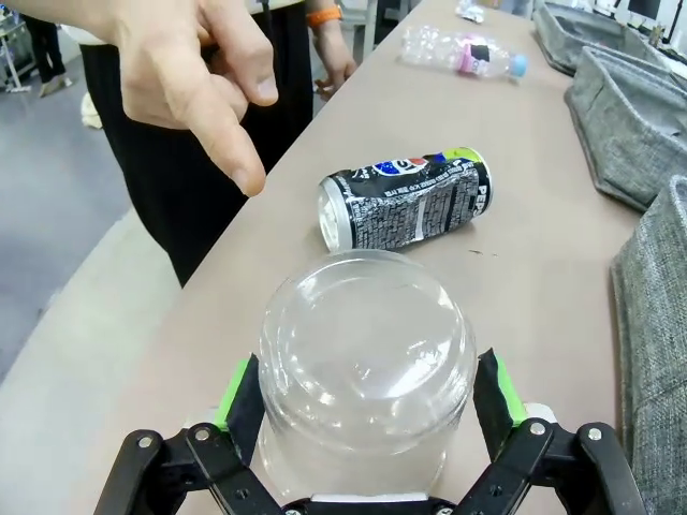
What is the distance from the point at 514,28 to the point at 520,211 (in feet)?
2.120

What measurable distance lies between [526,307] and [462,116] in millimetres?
239

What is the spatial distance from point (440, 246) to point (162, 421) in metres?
0.205

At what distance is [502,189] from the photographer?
306mm

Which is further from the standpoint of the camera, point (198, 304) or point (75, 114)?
point (75, 114)

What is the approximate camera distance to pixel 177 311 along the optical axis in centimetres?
22.1

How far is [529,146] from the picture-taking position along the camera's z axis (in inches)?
13.98

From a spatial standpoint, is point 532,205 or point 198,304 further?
point 532,205

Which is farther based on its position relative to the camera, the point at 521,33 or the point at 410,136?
the point at 521,33

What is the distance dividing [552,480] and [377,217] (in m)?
0.167

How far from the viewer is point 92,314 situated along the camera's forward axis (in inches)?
47.37

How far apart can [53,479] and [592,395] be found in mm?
1353

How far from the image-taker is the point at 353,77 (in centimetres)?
43.2

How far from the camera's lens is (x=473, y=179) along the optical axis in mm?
239

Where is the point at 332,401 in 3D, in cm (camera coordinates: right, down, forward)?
(-0.4, 3.9, 10.5)

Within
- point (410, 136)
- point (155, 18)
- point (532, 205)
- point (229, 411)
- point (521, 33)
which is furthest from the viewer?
point (521, 33)

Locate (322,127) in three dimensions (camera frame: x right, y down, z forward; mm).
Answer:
(-23, -129, 354)

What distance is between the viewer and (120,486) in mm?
69

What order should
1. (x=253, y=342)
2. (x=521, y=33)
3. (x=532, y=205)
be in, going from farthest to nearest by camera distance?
1. (x=521, y=33)
2. (x=532, y=205)
3. (x=253, y=342)

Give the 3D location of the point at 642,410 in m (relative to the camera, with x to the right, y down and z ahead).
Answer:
(0.165, 0.082, 0.162)

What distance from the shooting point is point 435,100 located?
0.403m

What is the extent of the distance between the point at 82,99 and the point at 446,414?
318.8 centimetres

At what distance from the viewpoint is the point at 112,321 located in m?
1.194
